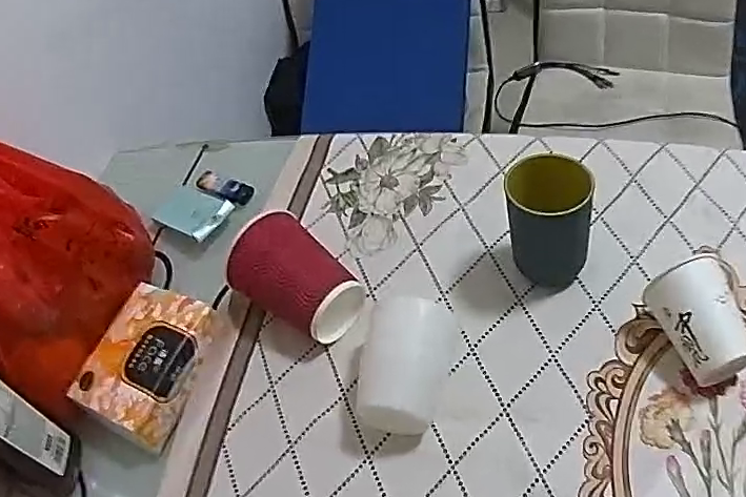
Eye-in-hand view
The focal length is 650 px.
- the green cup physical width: 2.7 inches.
